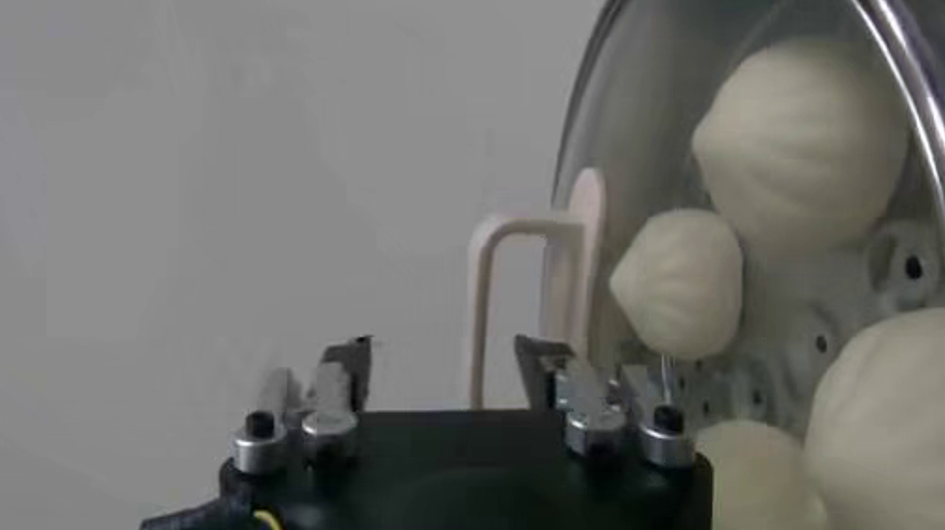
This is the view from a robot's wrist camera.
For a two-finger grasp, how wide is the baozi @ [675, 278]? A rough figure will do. about 6 centimeters
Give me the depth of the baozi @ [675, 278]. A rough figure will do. about 29 centimeters
